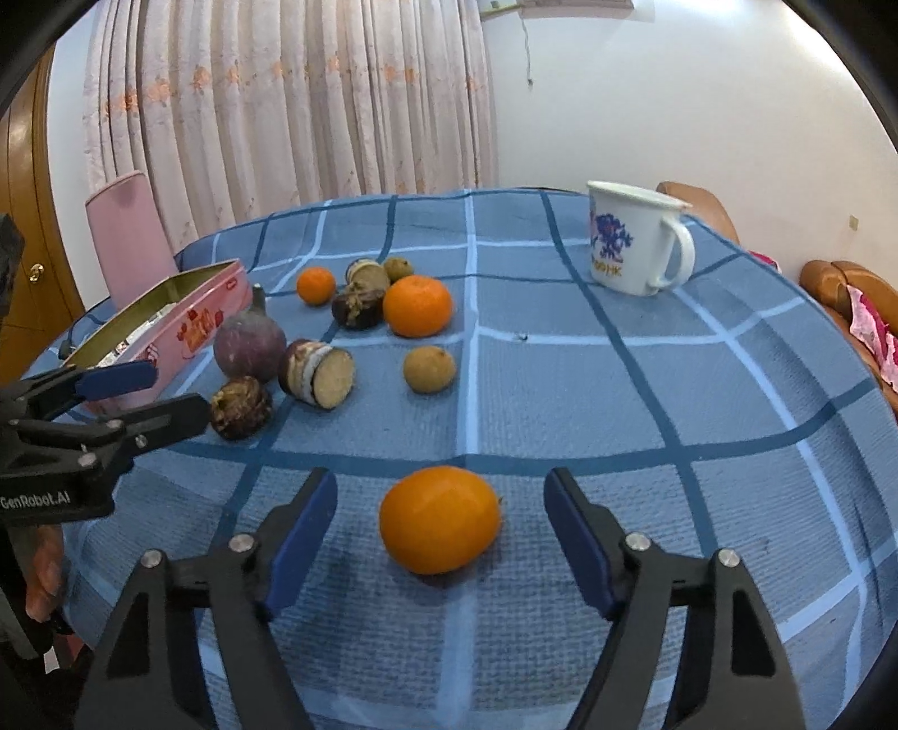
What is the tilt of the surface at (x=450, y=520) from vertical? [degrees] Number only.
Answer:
61
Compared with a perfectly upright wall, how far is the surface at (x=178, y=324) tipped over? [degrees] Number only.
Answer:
5
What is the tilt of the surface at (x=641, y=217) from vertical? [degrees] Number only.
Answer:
4
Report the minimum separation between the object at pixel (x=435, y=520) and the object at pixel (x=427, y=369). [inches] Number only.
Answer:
3
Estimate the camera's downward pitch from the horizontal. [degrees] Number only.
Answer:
36
